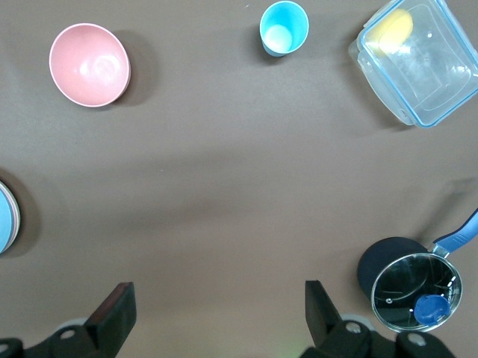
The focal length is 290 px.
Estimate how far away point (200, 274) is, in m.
0.627
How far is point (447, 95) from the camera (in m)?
0.500
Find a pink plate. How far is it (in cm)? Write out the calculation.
Location: (90, 70)
Edges: (62, 92), (116, 38)
Span in the image = √((116 - 62)² + (92 - 38)²) = 76 px
True span ≈ 13.5 cm
Depth = focal length × true span / span in the image = 290 × 13.5 / 76 = 51.5 cm
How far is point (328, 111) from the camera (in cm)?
55.5
